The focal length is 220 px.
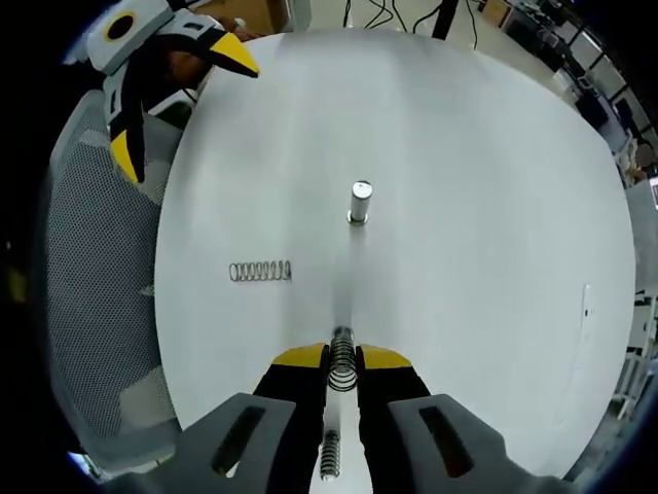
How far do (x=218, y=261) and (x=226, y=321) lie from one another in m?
0.054

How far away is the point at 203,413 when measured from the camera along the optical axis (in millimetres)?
155

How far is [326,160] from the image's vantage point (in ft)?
0.612

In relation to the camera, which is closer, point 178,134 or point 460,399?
point 460,399

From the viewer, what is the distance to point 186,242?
181 millimetres

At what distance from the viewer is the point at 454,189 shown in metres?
0.180

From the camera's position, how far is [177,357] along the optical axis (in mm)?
165

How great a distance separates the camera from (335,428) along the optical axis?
15.2 centimetres

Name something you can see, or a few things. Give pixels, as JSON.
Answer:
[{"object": "thin steel coil spring", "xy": [341, 364]}]

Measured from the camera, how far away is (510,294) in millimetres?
164

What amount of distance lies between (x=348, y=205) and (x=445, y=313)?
0.125 meters

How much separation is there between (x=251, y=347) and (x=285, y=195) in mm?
137

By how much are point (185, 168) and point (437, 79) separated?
339mm

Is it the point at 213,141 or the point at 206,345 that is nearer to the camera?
the point at 206,345

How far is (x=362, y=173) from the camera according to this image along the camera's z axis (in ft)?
0.602

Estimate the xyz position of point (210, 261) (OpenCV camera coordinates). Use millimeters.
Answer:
(-118, 10, 177)

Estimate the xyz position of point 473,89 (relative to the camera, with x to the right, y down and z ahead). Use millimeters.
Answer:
(196, -233, 201)
